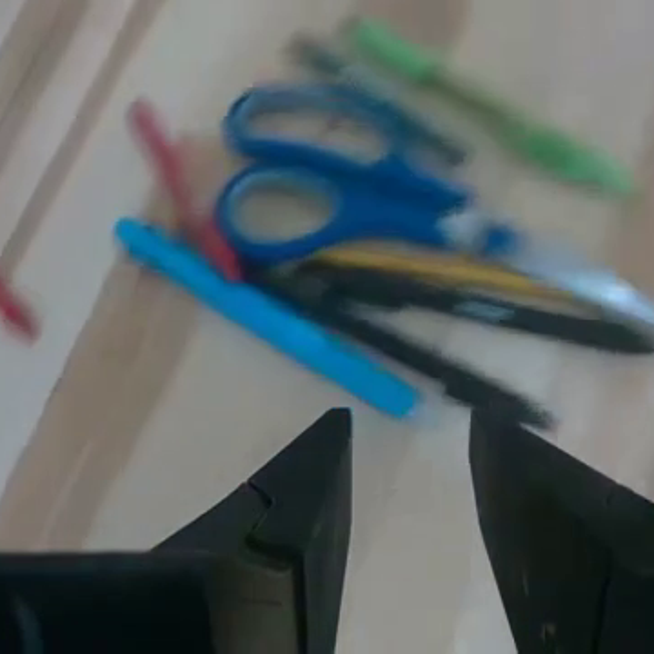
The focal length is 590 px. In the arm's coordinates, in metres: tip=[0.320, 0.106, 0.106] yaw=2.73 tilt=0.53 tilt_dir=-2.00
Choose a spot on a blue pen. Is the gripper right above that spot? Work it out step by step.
Blue pen: at (238, 302)
Spot straight below the gripper: (379, 432)
Gap right in the picture: about -0.052 m
Gap up in the picture: about 0.047 m
Picture right, in the arm's axes = (cos(yaw), sin(yaw)) = (cos(2.73), sin(2.73)) = (-0.916, 0.400)
Picture up, in the arm's axes = (-sin(yaw), cos(yaw)) = (-0.400, -0.916)
Move = gap right * picture right + gap up * picture up = -0.052 * (-0.916, 0.400) + 0.047 * (-0.400, -0.916) = (0.029, -0.064) m
New position = tip + move = (0.320, 0.106) + (0.029, -0.064) = (0.349, 0.042) m
Distance to move = sqrt(0.029^2 + (-0.064)^2) = 0.070 m
Lined up (within 0.02 m)? 0.070 >= 0.02, so no
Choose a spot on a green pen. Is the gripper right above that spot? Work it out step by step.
Green pen: at (542, 144)
Spot straight below the gripper: (379, 432)
Gap right in the picture: about 0.065 m
Gap up in the picture: about 0.113 m
Picture right, in the arm's axes = (cos(yaw), sin(yaw)) = (cos(2.73), sin(2.73)) = (-0.916, 0.400)
Picture up, in the arm's axes = (-sin(yaw), cos(yaw)) = (-0.400, -0.916)
Move = gap right * picture right + gap up * picture up = 0.065 * (-0.916, 0.400) + 0.113 * (-0.400, -0.916) = (-0.105, -0.078) m
New position = tip + move = (0.320, 0.106) + (-0.105, -0.078) = (0.215, 0.028) m
Distance to move = sqrt((-0.105)^2 + (-0.078)^2) = 0.131 m
Lined up (within 0.02 m)? 0.131 >= 0.02, so no
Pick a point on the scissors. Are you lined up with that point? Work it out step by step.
Scissors: at (396, 202)
Spot straight below the gripper: (379, 432)
Gap right in the picture: about 0.006 m
Gap up in the picture: about 0.088 m
Picture right, in the arm's axes = (cos(yaw), sin(yaw)) = (cos(2.73), sin(2.73)) = (-0.916, 0.400)
Picture up, in the arm's axes = (-sin(yaw), cos(yaw)) = (-0.400, -0.916)
Move = gap right * picture right + gap up * picture up = 0.006 * (-0.916, 0.400) + 0.088 * (-0.400, -0.916) = (-0.041, -0.078) m
New position = tip + move = (0.320, 0.106) + (-0.041, -0.078) = (0.279, 0.028) m
Distance to move = sqrt((-0.041)^2 + (-0.078)^2) = 0.088 m
Lined up (within 0.02 m)? 0.088 >= 0.02, so no
